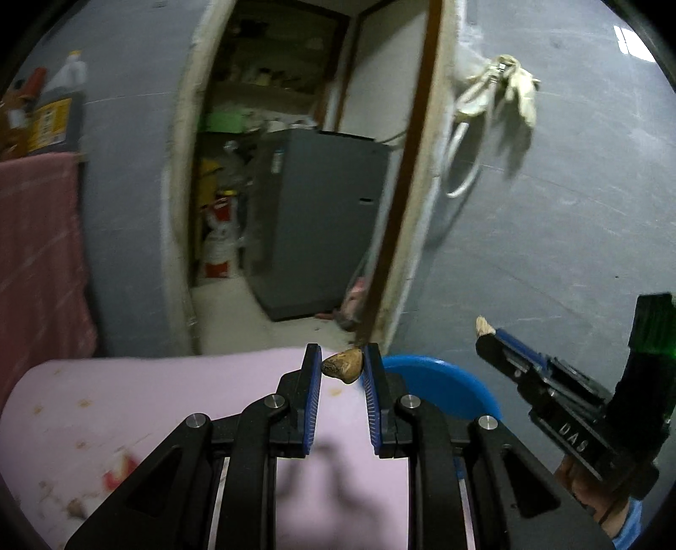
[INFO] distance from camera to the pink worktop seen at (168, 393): 20.2 centimeters
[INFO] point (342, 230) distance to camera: 113.0 centimeters
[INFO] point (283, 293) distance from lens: 113.4 centimeters
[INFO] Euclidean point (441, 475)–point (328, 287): 119.0 centimeters
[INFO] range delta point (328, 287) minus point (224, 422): 116.4 centimeters
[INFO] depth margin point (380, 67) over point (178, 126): 70.2 centimeters
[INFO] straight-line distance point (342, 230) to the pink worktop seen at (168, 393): 100.7 centimeters
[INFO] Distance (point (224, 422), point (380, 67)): 167.9 centimeters
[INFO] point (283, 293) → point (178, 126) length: 83.5 centimeters
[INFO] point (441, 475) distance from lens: 4.6 centimeters
